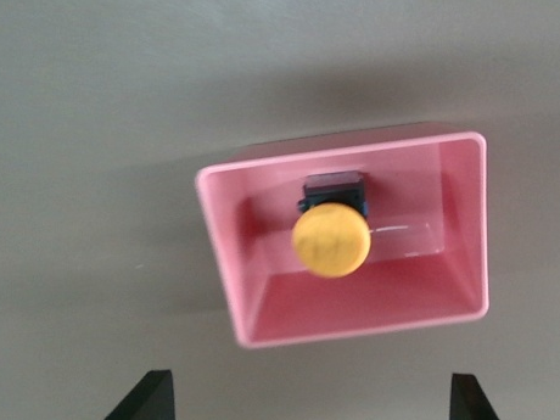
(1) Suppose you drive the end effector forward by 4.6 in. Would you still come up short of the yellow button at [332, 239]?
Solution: no
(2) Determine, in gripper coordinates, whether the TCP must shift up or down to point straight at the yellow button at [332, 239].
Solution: up
